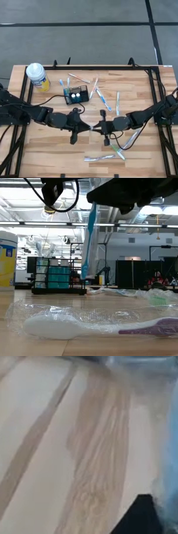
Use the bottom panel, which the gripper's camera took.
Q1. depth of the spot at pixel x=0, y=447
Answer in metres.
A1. Around 0.374 metres

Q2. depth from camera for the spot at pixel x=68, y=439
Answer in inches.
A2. Around 15.6 inches

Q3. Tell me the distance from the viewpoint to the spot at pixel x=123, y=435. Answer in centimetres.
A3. Around 41.3 centimetres

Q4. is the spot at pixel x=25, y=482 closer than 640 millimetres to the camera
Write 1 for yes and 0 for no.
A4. 1

